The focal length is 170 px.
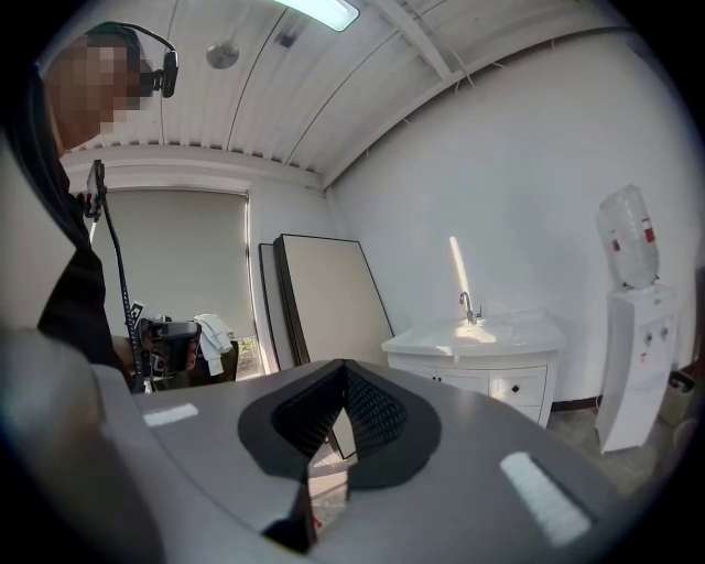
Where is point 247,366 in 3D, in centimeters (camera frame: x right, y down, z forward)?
(-110.4, 96.4, 153.4)

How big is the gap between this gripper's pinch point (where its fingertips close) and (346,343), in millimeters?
1272

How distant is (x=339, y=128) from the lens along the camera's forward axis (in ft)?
4.866

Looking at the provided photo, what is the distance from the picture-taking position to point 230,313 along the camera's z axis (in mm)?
1447

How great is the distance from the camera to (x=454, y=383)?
0.768 meters

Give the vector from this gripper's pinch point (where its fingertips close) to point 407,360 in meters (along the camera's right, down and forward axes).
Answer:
(0.391, 0.491, 0.890)

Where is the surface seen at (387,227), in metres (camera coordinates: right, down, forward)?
(0.394, -0.516, 1.638)

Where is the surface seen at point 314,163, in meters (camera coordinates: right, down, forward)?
(-0.455, -1.536, 1.960)

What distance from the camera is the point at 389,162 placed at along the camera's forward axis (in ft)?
5.087

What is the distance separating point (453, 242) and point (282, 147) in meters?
2.076

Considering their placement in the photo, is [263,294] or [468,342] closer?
[468,342]

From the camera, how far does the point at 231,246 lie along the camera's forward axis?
157.2 cm

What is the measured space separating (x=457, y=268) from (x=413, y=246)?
434 millimetres

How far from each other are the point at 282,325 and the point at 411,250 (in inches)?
52.90

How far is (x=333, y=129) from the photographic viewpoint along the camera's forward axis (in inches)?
58.62

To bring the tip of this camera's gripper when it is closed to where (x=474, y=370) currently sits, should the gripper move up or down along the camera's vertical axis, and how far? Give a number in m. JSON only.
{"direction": "down", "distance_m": 0.438}

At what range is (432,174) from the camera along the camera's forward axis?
124.4 cm

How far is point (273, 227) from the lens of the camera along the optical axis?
5.673 ft

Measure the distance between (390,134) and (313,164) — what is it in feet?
3.470

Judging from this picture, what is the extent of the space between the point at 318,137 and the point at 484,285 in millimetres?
2203

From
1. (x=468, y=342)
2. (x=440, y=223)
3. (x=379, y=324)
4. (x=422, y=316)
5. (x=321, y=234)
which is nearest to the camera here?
(x=468, y=342)

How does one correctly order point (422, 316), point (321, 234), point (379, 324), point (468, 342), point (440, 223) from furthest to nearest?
point (321, 234) > point (379, 324) > point (422, 316) > point (440, 223) > point (468, 342)

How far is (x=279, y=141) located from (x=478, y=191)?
2.041 metres

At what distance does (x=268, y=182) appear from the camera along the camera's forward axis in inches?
70.19

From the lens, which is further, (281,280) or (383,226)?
(383,226)

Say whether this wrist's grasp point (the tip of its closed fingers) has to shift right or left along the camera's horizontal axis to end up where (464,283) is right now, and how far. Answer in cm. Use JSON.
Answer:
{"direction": "right", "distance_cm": 89.7}

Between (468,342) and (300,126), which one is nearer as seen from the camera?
(468,342)
